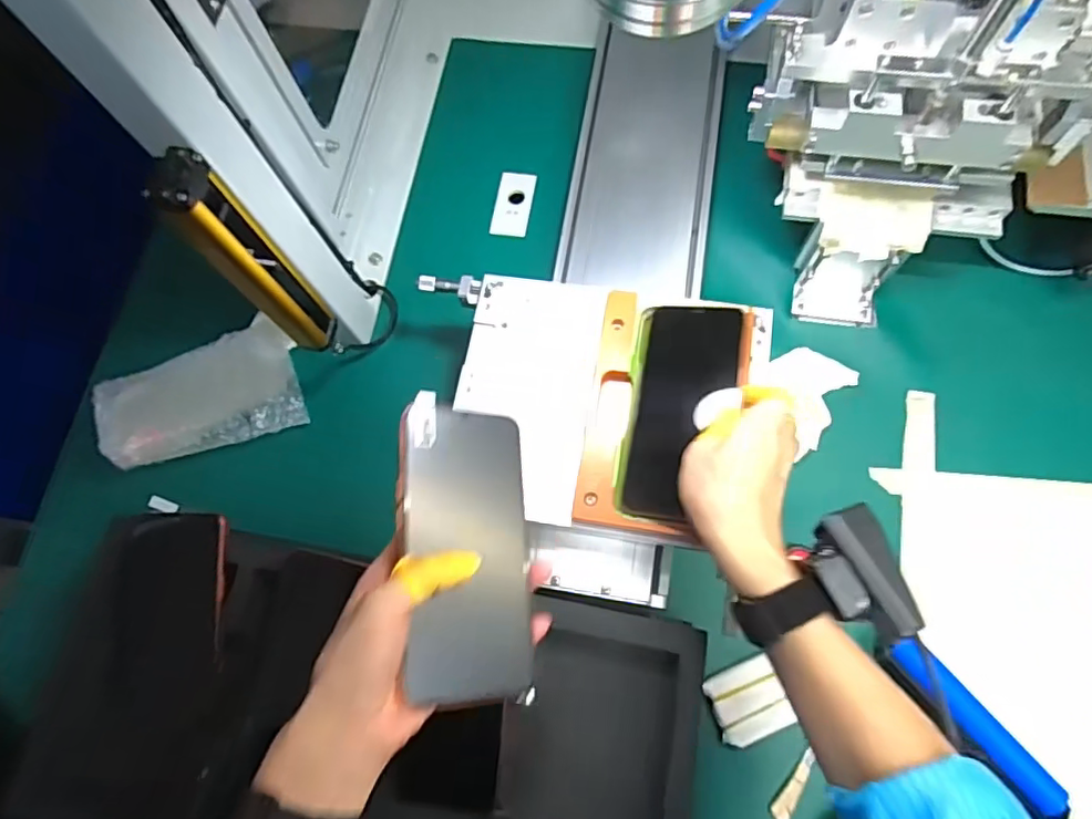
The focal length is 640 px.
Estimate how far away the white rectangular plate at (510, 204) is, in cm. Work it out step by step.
Opposite edges: (520, 173), (506, 237)
True span ≈ 7.1 cm
Span in the image = sqrt((520 - 506)^2 + (237 - 173)^2) = 66 px
Depth = focal length * true span / span in the image = 640 * 7.1 / 66 = 68.8 cm
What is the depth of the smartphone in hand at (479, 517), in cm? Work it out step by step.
Opposite edges: (433, 391), (439, 708)
True span ≈ 17.9 cm
Span in the image = sqrt((439 - 433)^2 + (708 - 391)^2) = 317 px
Depth = focal length * true span / span in the image = 640 * 17.9 / 317 = 36.1 cm
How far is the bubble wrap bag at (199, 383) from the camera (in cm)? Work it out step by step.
Opposite edges: (95, 425), (294, 367)
True span ≈ 20.4 cm
Span in the image = sqrt((294 - 95)^2 + (425 - 367)^2) = 207 px
Depth = focal length * true span / span in the image = 640 * 20.4 / 207 = 63.1 cm
